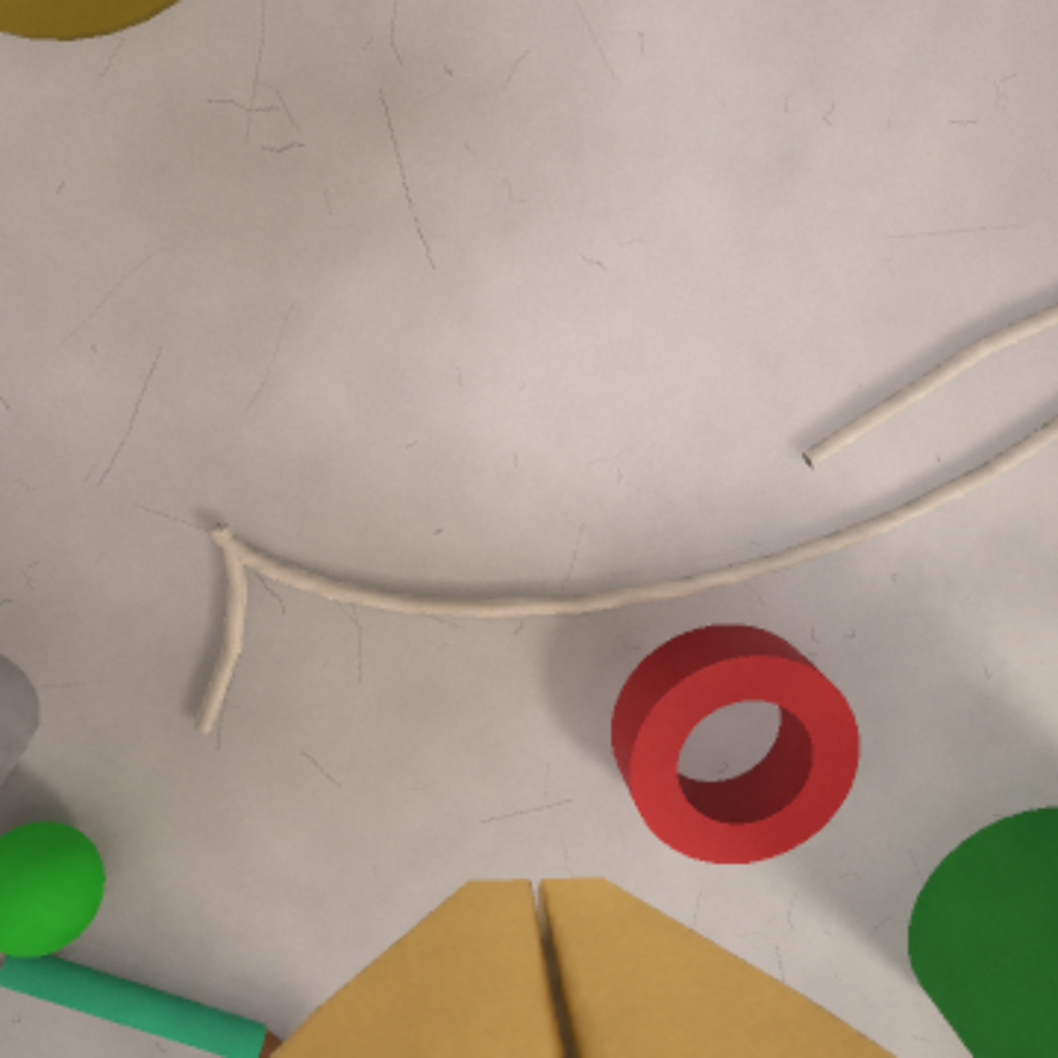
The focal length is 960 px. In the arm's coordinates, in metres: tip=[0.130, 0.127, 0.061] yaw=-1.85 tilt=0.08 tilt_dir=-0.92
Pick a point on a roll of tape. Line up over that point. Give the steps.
Roll of tape: at (756, 794)
Spot straight below the gripper: (454, 573)
Error right in the image: about 0.072 m
Error up in the image: about -0.056 m
Image right, in the arm's axes = (cos(yaw), sin(yaw)) = (cos(-1.85), sin(-1.85)) = (-0.276, -0.961)
Image up, in the arm's axes = (-sin(yaw), cos(yaw)) = (0.961, -0.276)
Move = error right * image right + error up * image up = 0.072 * (-0.276, -0.961) + (-0.056) * (0.961, -0.276) = (-0.074, -0.054) m
Target = tip + move = (0.130, 0.127) + (-0.074, -0.054) = (0.056, 0.073) m
Length of the move = sqrt((-0.074)^2 + (-0.054)^2) = 0.092 m
Lined up before moving (within 0.02 m)? 0.092 >= 0.02, so no
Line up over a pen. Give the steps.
Pen: at (121, 1000)
Spot straight below the gripper: (454, 573)
Error right in the image: about -0.087 m
Error up in the image: about -0.107 m
Image right, in the arm's axes = (cos(yaw), sin(yaw)) = (cos(-1.85), sin(-1.85)) = (-0.276, -0.961)
Image up, in the arm's axes = (-sin(yaw), cos(yaw)) = (0.961, -0.276)
Move = error right * image right + error up * image up = -0.087 * (-0.276, -0.961) + (-0.107) * (0.961, -0.276) = (-0.079, 0.113) m
Target = tip + move = (0.130, 0.127) + (-0.079, 0.113) = (0.051, 0.240) m
Length of the move = sqrt((-0.079)^2 + 0.113^2) = 0.138 m
Lined up before moving (within 0.02 m)? 0.138 >= 0.02, so no
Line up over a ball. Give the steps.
Ball: at (36, 889)
Spot straight below the gripper: (454, 573)
Error right in the image: about -0.096 m
Error up in the image: about -0.060 m
Image right, in the arm's axes = (cos(yaw), sin(yaw)) = (cos(-1.85), sin(-1.85)) = (-0.276, -0.961)
Image up, in the arm's axes = (-sin(yaw), cos(yaw)) = (0.961, -0.276)
Move = error right * image right + error up * image up = -0.096 * (-0.276, -0.961) + (-0.060) * (0.961, -0.276) = (-0.031, 0.109) m
Target = tip + move = (0.130, 0.127) + (-0.031, 0.109) = (0.099, 0.236) m
Length of the move = sqrt((-0.031)^2 + 0.109^2) = 0.113 m
Lined up before moving (within 0.02 m)? 0.113 >= 0.02, so no
